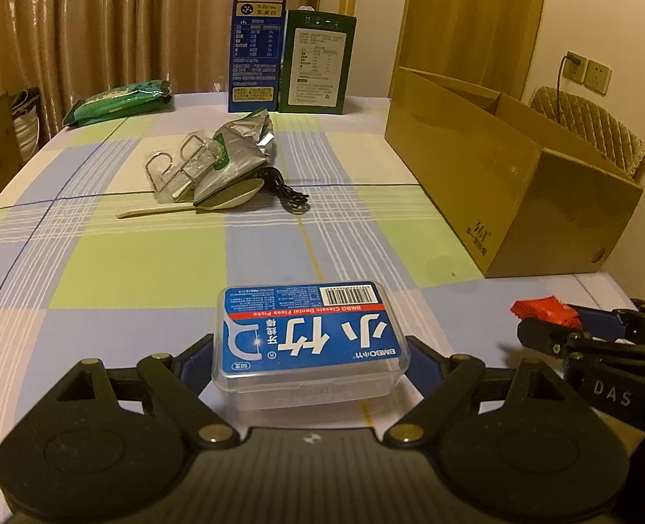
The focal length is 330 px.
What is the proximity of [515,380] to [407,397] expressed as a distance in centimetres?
10.7

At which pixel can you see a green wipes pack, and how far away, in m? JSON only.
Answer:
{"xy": [118, 100], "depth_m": 0.458}

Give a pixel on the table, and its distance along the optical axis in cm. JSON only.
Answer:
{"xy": [140, 266], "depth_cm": 22.8}

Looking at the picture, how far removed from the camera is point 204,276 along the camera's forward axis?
23.1 centimetres

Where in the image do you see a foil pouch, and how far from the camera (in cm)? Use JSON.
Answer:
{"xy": [236, 153], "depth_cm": 30.2}

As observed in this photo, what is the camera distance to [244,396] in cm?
11.9

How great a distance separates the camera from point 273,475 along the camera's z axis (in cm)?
4.8

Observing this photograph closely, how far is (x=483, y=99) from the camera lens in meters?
0.460

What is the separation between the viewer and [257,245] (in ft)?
0.872

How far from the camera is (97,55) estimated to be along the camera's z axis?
0.977m

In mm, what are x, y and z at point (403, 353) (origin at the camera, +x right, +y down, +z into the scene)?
(33, 37, 126)

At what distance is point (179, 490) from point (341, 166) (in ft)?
1.301

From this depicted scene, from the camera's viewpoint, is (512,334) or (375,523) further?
(512,334)

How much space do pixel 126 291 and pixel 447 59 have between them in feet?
2.913

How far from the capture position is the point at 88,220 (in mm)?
263

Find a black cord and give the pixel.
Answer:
(288,192)

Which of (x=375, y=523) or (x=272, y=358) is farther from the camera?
(x=272, y=358)

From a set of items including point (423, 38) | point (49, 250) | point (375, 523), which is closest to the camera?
point (375, 523)

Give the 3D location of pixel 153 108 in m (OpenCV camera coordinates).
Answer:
(-0.316, -0.291, 0.503)

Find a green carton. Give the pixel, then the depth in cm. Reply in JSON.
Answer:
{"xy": [316, 63], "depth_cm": 49.6}

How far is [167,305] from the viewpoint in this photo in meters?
0.204

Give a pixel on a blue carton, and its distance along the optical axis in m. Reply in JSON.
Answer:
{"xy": [254, 48], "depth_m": 0.456}

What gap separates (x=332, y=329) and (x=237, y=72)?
51.7 cm
